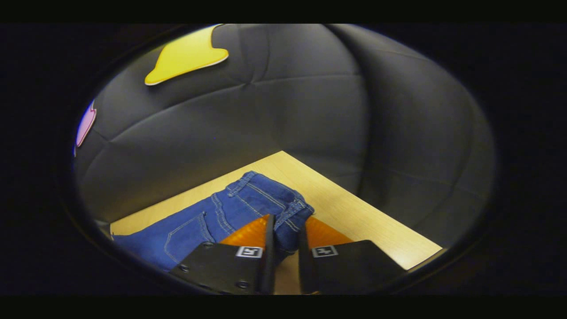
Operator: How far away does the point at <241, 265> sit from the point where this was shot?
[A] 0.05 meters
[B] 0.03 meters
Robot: A
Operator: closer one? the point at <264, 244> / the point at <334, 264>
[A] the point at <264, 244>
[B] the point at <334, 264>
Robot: B
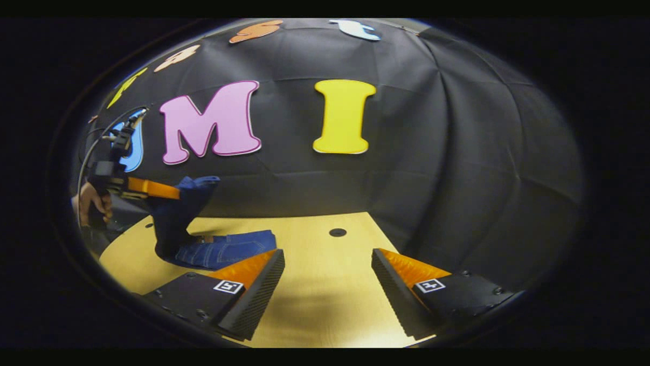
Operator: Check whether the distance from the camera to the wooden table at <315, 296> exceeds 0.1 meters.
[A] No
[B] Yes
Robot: B
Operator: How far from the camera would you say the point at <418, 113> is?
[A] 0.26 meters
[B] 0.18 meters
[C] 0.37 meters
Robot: C
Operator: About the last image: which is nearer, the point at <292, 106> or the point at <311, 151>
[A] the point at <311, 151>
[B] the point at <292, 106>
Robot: B
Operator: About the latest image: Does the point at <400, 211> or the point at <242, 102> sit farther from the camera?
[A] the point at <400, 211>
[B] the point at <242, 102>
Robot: A
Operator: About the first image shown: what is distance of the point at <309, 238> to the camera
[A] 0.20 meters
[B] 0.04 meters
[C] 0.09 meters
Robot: C
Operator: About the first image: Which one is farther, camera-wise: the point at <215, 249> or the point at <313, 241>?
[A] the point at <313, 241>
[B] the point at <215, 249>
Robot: A
